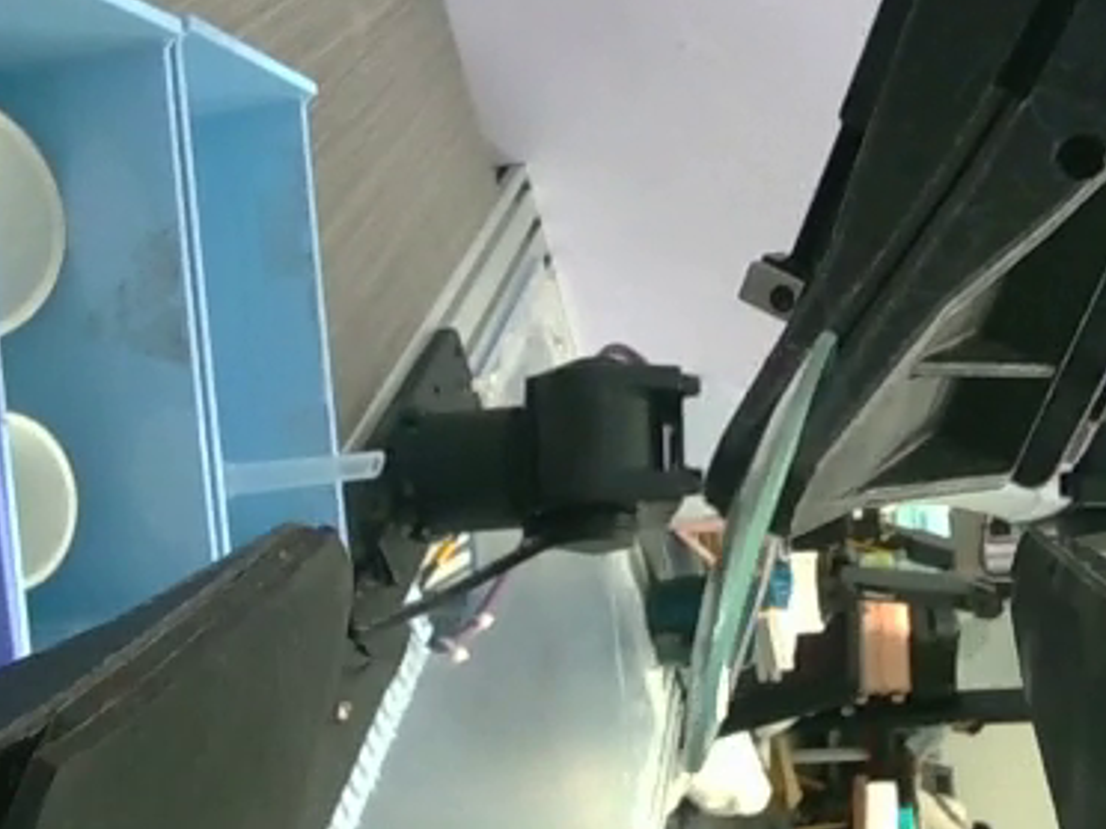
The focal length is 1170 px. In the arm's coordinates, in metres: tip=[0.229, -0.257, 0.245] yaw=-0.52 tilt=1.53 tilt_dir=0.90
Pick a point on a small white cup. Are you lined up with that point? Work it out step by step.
Small white cup: at (40, 467)
Spot straight below the gripper: left of the image
Error right in the image ≈ 0.089 m
Error up in the image ≈ 0.081 m
Image right, in the arm's axes = (cos(yaw), sin(yaw)) = (cos(-0.52), sin(-0.52)) = (0.868, -0.497)
Image up, in the arm's axes = (-sin(yaw), cos(yaw)) = (0.497, 0.868)
Move = error right * image right + error up * image up = 0.089 * (0.868, -0.497) + 0.081 * (0.497, 0.868) = (0.118, 0.026) m
Goal = tip + move = (0.229, -0.257) + (0.118, 0.026) = (0.347, -0.231) m
Distance to move = sqrt(0.118^2 + 0.026^2) = 0.121 m
Lined up (within 0.02 m)? 0.121 >= 0.02, so no
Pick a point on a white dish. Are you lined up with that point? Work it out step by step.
White dish: at (22, 197)
Spot straight below the gripper: left of the image
Error right in the image ≈ 0.058 m
Error up in the image ≈ 0.148 m
Image right, in the arm's axes = (cos(yaw), sin(yaw)) = (cos(-0.52), sin(-0.52)) = (0.868, -0.497)
Image up, in the arm's axes = (-sin(yaw), cos(yaw)) = (0.497, 0.868)
Move = error right * image right + error up * image up = 0.058 * (0.868, -0.497) + 0.148 * (0.497, 0.868) = (0.124, 0.100) m
Goal = tip + move = (0.229, -0.257) + (0.124, 0.100) = (0.353, -0.157) m
Distance to move = sqrt(0.124^2 + 0.100^2) = 0.159 m
Lined up (within 0.02 m)? 0.159 >= 0.02, so no
